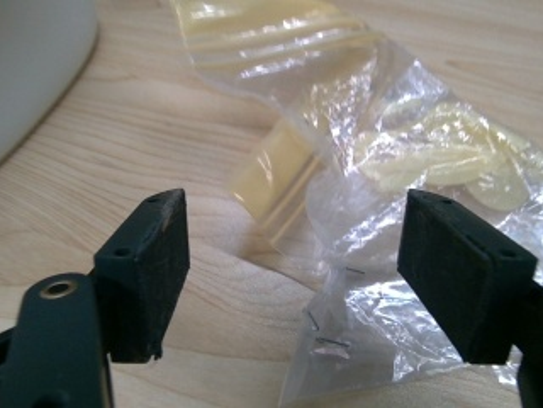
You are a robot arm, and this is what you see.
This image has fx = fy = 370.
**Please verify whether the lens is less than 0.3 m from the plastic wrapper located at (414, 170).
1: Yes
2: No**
1

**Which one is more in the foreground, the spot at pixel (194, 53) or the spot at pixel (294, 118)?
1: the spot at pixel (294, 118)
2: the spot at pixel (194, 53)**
1

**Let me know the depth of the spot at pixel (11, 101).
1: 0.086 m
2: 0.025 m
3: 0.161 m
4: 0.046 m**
3

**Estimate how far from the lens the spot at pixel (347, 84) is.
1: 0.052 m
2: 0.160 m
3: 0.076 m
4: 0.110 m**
2

